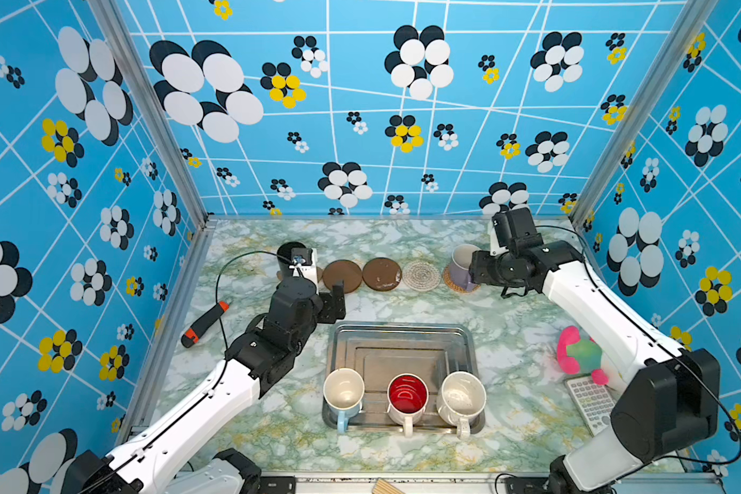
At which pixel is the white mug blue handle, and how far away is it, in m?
(345, 388), 0.871 m
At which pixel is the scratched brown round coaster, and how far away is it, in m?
(381, 274), 1.084 m
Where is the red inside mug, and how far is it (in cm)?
(409, 393), 86.4 cm
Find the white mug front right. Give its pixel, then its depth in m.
(462, 397), 0.865 m
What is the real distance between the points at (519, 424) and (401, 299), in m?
0.391
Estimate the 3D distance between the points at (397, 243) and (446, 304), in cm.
24.3
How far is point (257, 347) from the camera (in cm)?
57.3
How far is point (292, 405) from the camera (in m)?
0.871
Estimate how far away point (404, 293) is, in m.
1.051
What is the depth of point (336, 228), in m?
1.209
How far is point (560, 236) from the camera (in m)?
1.176
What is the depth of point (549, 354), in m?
0.946
